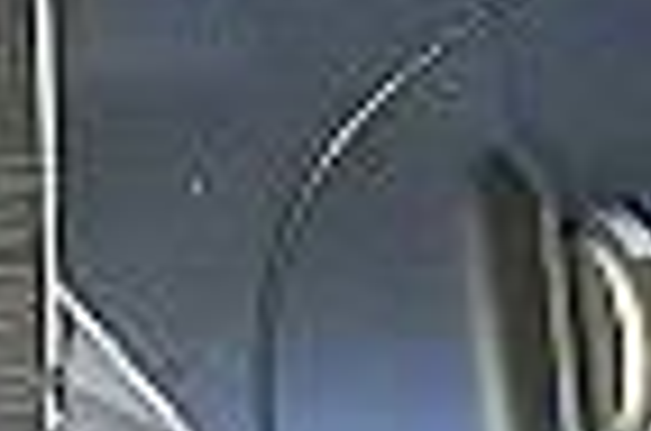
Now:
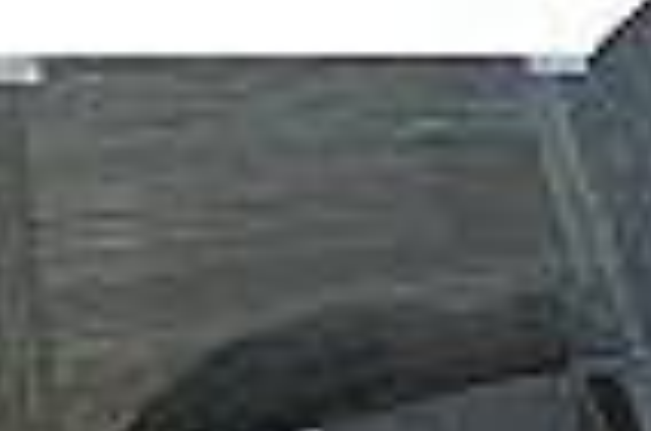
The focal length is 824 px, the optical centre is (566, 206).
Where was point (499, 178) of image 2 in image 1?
out of view
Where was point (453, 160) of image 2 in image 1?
out of view
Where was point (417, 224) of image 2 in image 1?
out of view
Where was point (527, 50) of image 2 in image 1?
out of view
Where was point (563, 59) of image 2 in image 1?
out of view
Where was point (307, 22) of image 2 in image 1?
out of view
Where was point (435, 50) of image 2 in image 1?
out of view
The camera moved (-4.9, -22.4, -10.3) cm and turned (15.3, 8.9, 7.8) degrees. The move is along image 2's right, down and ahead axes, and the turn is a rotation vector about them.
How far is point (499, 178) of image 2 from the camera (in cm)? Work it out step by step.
Same point in image 1: out of view, so can't triangulate
Depth: about 105.6 cm
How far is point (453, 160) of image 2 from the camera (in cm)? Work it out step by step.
Same point in image 1: out of view, so can't triangulate
Depth: about 103.0 cm
